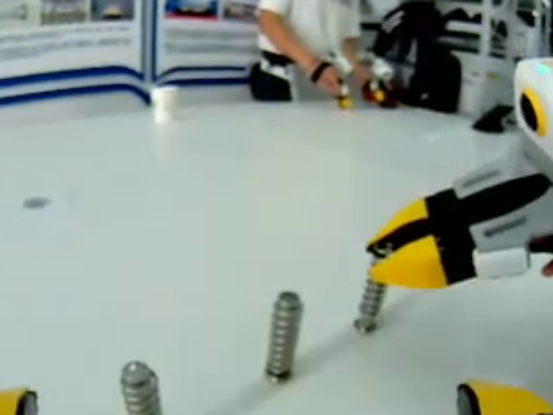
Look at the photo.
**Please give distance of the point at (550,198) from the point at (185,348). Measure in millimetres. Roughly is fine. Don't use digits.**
Two hundred thirty-seven millimetres

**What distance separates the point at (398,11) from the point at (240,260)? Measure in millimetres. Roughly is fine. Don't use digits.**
Two thousand three hundred thirty-two millimetres

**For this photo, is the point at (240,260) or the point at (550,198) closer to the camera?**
The point at (550,198)

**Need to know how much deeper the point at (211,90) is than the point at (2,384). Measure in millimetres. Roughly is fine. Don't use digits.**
Two thousand three hundred twenty-five millimetres

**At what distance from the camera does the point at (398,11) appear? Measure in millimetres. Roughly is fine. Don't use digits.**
Two thousand one hundred twenty-five millimetres

